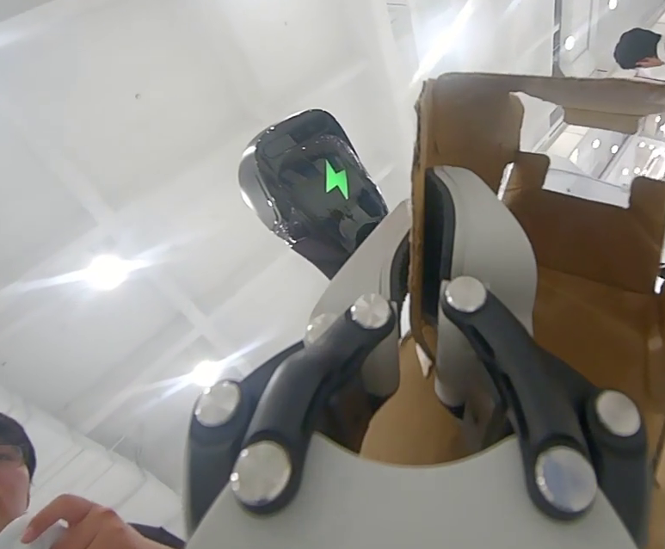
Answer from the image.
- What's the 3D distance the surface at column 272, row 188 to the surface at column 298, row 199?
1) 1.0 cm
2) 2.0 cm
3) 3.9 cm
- 3
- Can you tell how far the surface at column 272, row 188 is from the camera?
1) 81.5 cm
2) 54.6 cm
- 2
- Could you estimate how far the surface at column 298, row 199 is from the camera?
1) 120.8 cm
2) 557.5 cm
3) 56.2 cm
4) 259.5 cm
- 3
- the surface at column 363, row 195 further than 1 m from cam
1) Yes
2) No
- 2
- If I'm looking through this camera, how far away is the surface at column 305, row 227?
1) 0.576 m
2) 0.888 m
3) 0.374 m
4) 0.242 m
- 1
